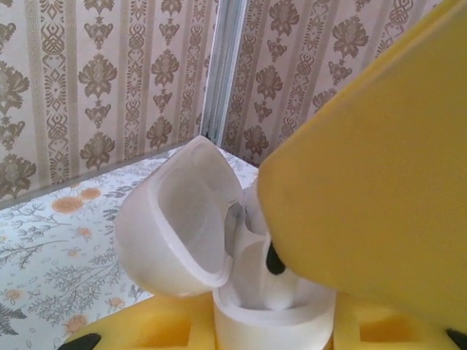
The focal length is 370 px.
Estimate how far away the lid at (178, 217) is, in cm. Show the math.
Physical span ≈ 2.0 cm
Edges: (145, 179), (227, 275)
Apparent span = sqrt((227 - 145)^2 + (275 - 179)^2) = 126 px
Distance from the camera = focal length * physical span / apparent span = 370 * 2.0 / 126 = 5.9 cm
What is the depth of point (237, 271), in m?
0.062
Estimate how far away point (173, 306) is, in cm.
6.7
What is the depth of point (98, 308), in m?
0.407
